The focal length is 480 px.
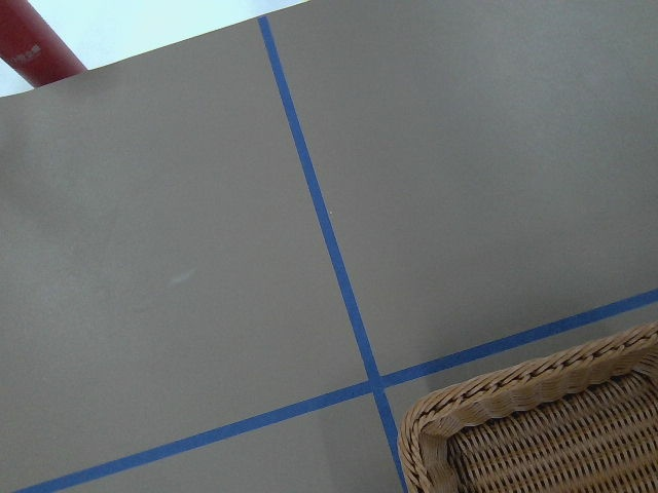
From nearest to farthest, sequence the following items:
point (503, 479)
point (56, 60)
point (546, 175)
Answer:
point (503, 479)
point (546, 175)
point (56, 60)

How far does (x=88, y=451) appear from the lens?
40.9 cm

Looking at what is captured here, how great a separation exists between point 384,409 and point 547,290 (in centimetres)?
17.4

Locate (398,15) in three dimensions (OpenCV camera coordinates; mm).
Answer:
(73, -246, 504)

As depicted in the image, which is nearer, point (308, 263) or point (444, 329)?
point (444, 329)

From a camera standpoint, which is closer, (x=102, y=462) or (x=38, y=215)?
(x=102, y=462)

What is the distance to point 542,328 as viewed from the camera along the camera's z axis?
403 mm

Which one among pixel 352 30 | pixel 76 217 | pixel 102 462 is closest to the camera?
pixel 102 462

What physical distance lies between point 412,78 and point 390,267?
0.198 m

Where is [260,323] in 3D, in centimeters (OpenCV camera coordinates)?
(-6.1, 6.7, 42.7)

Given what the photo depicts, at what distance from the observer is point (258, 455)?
395 mm

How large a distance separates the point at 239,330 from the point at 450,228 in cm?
21.2

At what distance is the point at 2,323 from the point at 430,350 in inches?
15.66

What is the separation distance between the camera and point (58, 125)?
50.5cm

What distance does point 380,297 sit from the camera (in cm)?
42.3

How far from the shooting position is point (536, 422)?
0.366 m

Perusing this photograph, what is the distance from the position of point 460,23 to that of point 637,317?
33.2 cm

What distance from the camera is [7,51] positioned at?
0.505 m

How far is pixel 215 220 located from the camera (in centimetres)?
45.9

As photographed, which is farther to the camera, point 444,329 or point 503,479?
point 444,329

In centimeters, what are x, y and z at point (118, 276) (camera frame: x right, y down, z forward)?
(-19.9, 2.7, 45.2)

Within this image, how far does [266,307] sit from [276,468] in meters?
0.134

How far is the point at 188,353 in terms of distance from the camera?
42.5 cm
